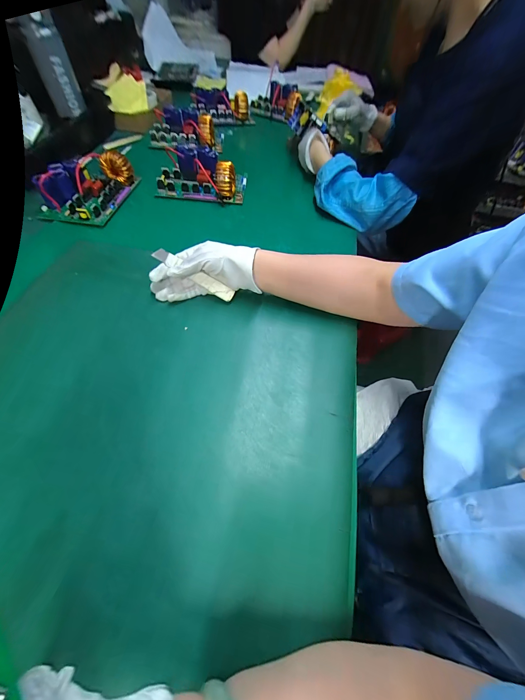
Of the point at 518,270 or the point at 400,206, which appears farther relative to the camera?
the point at 400,206

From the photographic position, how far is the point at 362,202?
20.92 inches

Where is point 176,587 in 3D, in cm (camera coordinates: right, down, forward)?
(-8.0, 22.0, 24.8)

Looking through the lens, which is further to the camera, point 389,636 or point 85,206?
point 85,206

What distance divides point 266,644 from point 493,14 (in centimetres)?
89.7

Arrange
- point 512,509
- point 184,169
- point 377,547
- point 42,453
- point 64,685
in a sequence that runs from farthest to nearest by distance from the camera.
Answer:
point 184,169, point 377,547, point 42,453, point 512,509, point 64,685

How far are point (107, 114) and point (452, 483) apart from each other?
3.554 feet

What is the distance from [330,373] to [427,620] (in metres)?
0.319

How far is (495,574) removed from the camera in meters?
0.210

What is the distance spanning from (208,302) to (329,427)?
0.860 feet

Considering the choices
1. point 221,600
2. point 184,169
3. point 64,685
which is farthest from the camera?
point 184,169

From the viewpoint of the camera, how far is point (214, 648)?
225 mm

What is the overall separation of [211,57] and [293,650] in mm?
1633

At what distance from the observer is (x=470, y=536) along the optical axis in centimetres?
23.7

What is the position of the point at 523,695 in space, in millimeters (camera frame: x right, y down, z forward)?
(169, 223, 173)

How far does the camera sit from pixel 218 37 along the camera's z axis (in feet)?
3.710

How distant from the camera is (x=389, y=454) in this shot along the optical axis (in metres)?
0.403

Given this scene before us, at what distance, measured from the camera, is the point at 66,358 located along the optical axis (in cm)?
36.4

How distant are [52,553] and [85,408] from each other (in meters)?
0.148

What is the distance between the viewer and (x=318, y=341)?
15.70 inches

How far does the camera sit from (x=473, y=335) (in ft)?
0.805

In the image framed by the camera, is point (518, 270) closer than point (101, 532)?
Yes

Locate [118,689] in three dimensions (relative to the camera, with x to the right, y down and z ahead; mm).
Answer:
(-110, 259, 205)
